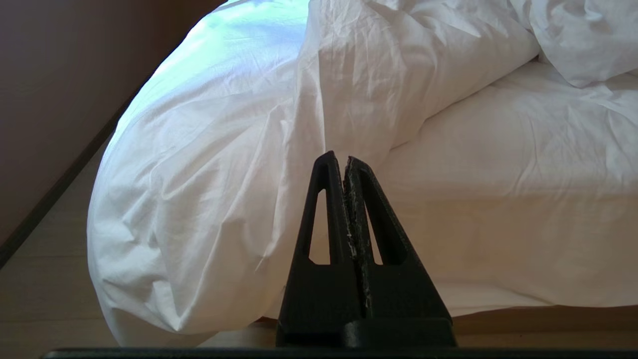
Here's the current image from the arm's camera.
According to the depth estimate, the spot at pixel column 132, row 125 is 45 cm from the camera.
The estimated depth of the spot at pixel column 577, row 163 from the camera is 40 cm.
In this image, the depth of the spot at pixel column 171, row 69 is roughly 54 cm.
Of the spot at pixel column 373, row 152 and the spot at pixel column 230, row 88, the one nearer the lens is the spot at pixel column 373, row 152.
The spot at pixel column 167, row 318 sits 36 cm from the camera.
